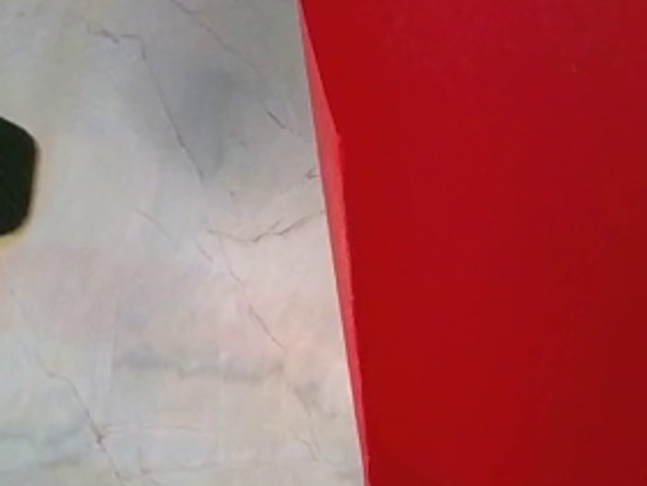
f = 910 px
<question>how far point x=201, y=443 from point x=401, y=254
1) 2.1in
2) 3.0in</question>
<answer>2) 3.0in</answer>
<question>Distance between point x=311, y=328 and point x=429, y=295 please
1) 3.1in
2) 0.4in
3) 0.8in
4) 1.6in</question>
<answer>4) 1.6in</answer>
<question>How far is point x=429, y=295 from me, looking through this camera?
1) 22.2in
2) 4.9in
3) 10.5in
4) 2.3in</question>
<answer>2) 4.9in</answer>
<question>Which is closer to where the photo was taken from, point x=309, y=344 or point x=222, y=14?
1) point x=222, y=14
2) point x=309, y=344</question>
<answer>2) point x=309, y=344</answer>
<question>Looking at this photo, is point x=311, y=328 farther from the camera than point x=401, y=254?
1) Yes
2) No</question>
<answer>1) Yes</answer>
